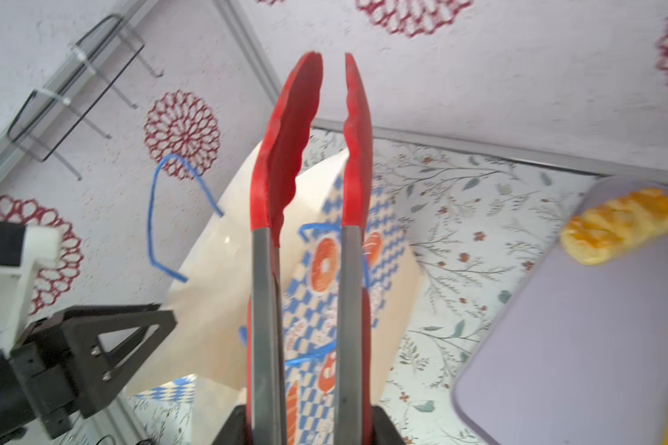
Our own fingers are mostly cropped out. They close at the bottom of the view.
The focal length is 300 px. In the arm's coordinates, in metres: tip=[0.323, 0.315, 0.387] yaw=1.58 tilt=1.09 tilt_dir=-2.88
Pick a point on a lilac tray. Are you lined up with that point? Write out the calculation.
Lilac tray: pixel (599, 342)
Spot straight below the gripper: (306, 423)
Gap right in the picture ~ 0.205 m
Gap up in the picture ~ 0.092 m
Picture right, in the arm's axes = (cos(yaw), sin(yaw)) = (cos(1.58), sin(1.58)) = (-0.009, 1.000)
Picture up, in the arm's axes = (-sin(yaw), cos(yaw)) = (-1.000, -0.009)
Move = gap right * picture right + gap up * picture up = 0.205 * (-0.009, 1.000) + 0.092 * (-1.000, -0.009) = (-0.094, 0.204) m
Target = tip + move = (0.323, 0.315) + (-0.094, 0.204) = (0.229, 0.519) m
Distance to move = sqrt((-0.094)**2 + 0.204**2) = 0.225 m
Lined up (within 0.02 m)? 0.225 >= 0.02, so no
